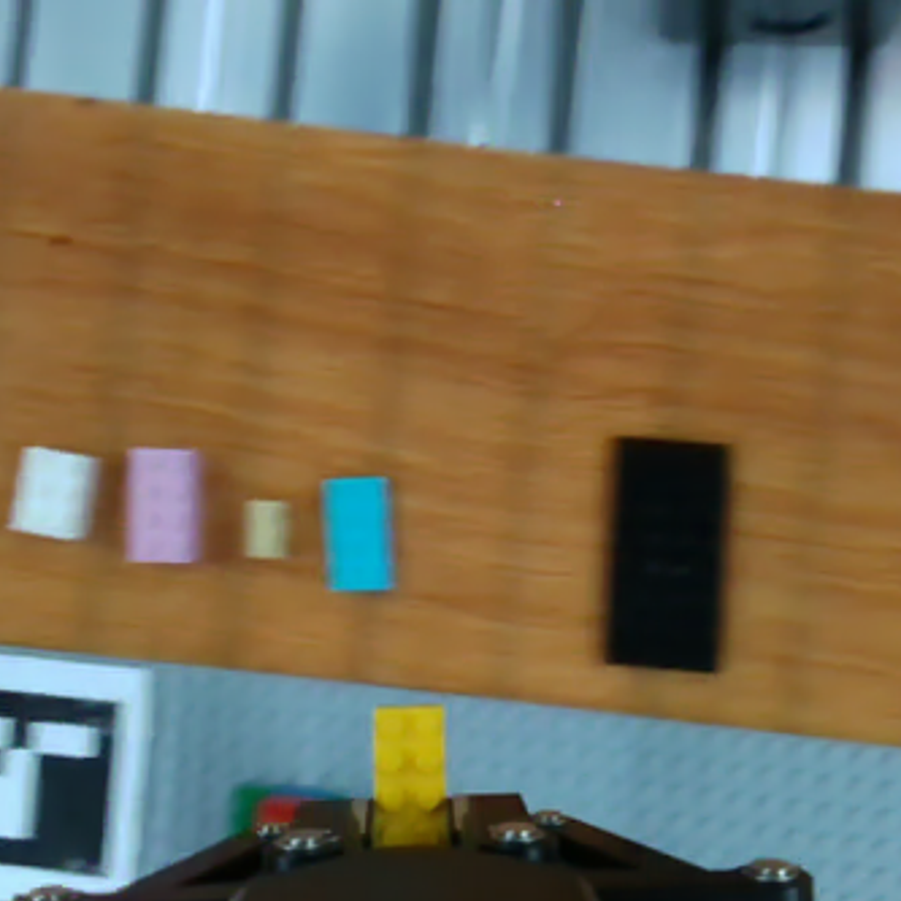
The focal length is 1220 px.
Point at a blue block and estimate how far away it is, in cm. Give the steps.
Position in the image: (358, 496)
Edges: (354, 480), (361, 591)
Span in the image = sqrt((361 - 354)**2 + (591 - 480)**2) = 111 px
Physical span ~ 3.1 cm
Distance = focal length * physical span / span in the image = 1220 * 3.1 / 111 = 34.1 cm
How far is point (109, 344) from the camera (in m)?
0.36
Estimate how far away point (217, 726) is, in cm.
35.1
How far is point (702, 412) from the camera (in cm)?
34.3
